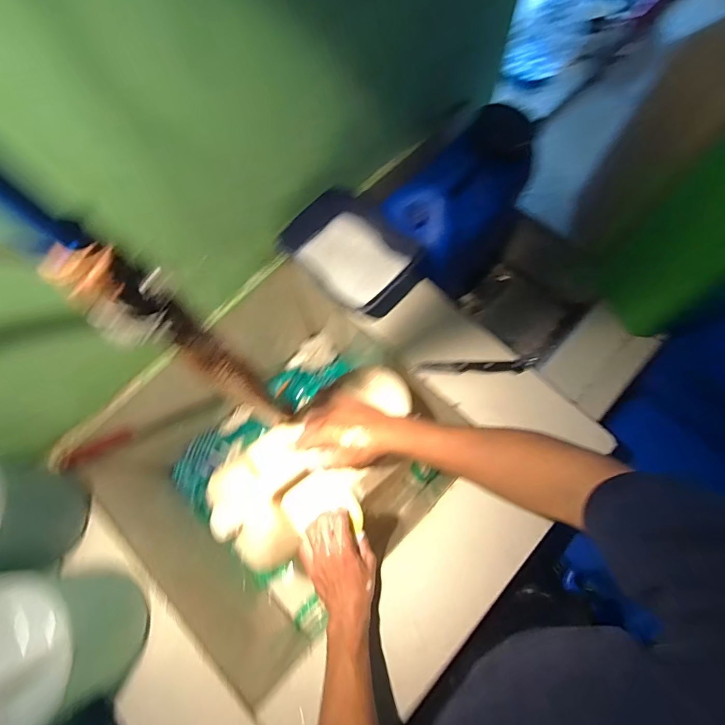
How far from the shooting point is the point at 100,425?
2.209 ft

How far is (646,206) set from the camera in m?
0.73

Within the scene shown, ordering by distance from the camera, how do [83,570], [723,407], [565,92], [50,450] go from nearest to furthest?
[83,570] → [50,450] → [723,407] → [565,92]

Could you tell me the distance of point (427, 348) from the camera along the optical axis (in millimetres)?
703

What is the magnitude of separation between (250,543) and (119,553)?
192 millimetres

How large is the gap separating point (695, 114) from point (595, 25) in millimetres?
667

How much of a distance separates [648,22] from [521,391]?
1082 millimetres

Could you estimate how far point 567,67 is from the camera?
3.472 feet

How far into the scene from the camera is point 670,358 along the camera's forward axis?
2.760 ft

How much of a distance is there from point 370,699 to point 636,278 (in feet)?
2.73

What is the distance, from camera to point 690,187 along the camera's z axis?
0.65 meters

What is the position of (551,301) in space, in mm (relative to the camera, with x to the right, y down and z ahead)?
(501, -163, 1083)

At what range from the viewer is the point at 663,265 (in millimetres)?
749

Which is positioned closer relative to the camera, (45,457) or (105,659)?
(105,659)

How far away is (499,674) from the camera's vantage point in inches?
14.45

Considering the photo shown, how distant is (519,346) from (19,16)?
1.05 meters

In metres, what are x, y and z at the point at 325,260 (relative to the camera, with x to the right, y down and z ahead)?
(-0.062, -0.173, 0.687)

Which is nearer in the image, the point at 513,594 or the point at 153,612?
the point at 153,612

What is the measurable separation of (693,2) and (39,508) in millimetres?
1992

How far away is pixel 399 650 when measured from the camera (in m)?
0.55

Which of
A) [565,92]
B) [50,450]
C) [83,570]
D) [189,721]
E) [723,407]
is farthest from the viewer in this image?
[565,92]

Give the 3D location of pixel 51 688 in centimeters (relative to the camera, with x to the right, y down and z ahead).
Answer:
(-30.6, 32.0, 40.1)

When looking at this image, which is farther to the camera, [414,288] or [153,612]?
[414,288]
